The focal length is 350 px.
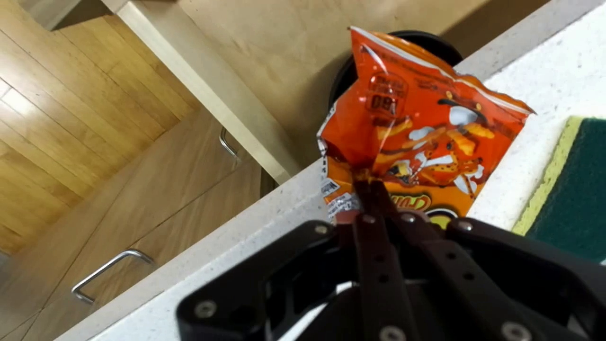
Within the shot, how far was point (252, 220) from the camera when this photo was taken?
9.36 inches

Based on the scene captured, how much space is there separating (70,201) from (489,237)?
4.522ft

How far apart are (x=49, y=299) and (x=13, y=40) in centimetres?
81.1

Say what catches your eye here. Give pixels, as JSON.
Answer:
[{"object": "black bowl", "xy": [424, 40]}]

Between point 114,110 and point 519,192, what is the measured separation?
3.586 feet

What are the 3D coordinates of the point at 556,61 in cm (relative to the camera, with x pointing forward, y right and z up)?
(19.0, 13.7, 6.0)

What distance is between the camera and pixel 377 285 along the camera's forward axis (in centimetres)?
8.7

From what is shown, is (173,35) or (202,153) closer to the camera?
(173,35)

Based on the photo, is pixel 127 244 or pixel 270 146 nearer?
pixel 270 146

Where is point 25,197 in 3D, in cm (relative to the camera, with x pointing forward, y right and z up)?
(117.8, -94.8, -9.1)

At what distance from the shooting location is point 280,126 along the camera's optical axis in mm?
350

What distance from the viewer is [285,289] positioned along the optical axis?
10.4 centimetres

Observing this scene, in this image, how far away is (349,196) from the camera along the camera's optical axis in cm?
15.8

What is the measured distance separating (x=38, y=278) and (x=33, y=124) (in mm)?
606

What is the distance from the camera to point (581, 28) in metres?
0.183

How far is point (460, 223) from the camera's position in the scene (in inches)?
4.82

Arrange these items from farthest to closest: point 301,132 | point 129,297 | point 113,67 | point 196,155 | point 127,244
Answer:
point 113,67 > point 196,155 > point 127,244 > point 301,132 > point 129,297

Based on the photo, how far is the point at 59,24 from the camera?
20.6 centimetres
